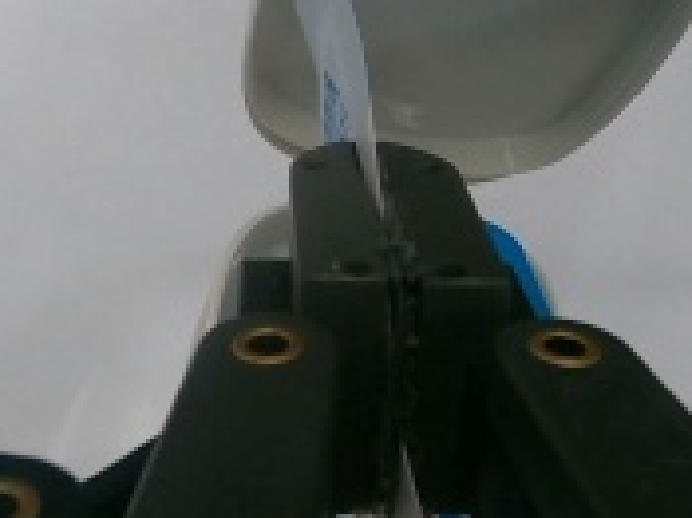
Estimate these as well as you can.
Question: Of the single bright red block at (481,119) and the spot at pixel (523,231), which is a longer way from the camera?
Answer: Not in this picture

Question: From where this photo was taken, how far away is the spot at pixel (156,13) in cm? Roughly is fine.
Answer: 32

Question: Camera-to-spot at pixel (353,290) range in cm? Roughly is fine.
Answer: 9

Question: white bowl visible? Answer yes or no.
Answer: Yes

